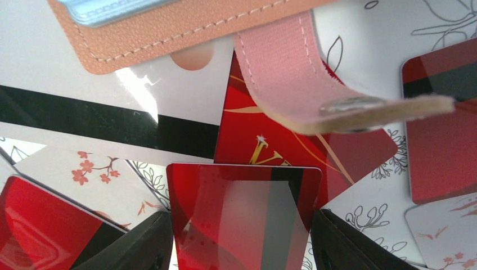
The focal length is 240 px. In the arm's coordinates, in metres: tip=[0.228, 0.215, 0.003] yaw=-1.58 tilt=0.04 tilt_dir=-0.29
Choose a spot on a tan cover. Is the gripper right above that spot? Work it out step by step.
Tan cover: at (186, 22)
Spot straight below the gripper: (244, 223)
Error right in the image ≈ -0.013 m
Error up in the image ≈ 0.072 m
Image right, in the arm's axes = (cos(yaw), sin(yaw)) = (cos(-1.58), sin(-1.58)) = (-0.009, -1.000)
Image up, in the arm's axes = (-sin(yaw), cos(yaw)) = (1.000, -0.009)
Move = error right · image right + error up · image up = -0.013 · (-0.009, -1.000) + 0.072 · (1.000, -0.009) = (0.072, 0.012) m
New position = tip + move = (0.228, 0.215) + (0.072, 0.012) = (0.300, 0.227) m
Distance to move = √(0.072² + 0.012²) = 0.073 m
Lined up (within 0.02 m)? 0.073 ≥ 0.02, so no
